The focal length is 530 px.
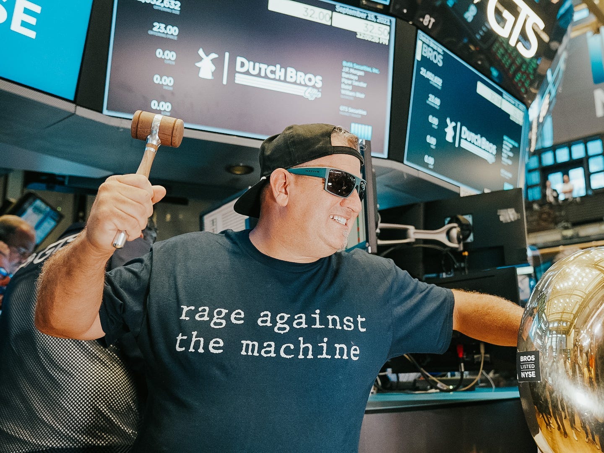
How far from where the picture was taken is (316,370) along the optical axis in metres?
1.36

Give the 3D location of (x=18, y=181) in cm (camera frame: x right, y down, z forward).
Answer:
(-181, -29, 337)

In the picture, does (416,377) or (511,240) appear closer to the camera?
(511,240)

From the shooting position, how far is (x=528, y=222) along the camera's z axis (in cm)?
1322

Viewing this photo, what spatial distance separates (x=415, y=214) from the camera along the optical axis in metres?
2.71

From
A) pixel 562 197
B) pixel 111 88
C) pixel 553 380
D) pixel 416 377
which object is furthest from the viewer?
pixel 562 197

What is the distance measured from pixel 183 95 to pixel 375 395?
1.58 meters

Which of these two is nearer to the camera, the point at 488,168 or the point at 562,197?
the point at 488,168

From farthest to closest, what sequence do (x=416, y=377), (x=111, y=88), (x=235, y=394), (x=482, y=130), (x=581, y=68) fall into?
1. (x=581, y=68)
2. (x=482, y=130)
3. (x=416, y=377)
4. (x=111, y=88)
5. (x=235, y=394)

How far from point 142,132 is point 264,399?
2.34ft

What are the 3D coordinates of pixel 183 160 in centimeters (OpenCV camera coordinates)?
(-61, -34, 274)

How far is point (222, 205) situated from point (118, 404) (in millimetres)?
1279

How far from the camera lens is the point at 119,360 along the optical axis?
1544mm

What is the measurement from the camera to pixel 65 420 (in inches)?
56.7

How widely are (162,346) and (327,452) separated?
49 cm

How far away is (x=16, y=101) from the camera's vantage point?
214 cm

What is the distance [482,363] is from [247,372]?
4.13 feet

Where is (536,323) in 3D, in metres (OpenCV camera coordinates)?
(0.40, 0.16, 0.90)

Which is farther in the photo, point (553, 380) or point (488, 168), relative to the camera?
point (488, 168)

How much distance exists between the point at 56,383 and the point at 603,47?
623cm

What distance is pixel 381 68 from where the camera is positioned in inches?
118

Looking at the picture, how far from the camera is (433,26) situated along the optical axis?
3.26 meters

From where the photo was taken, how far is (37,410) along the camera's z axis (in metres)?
1.45
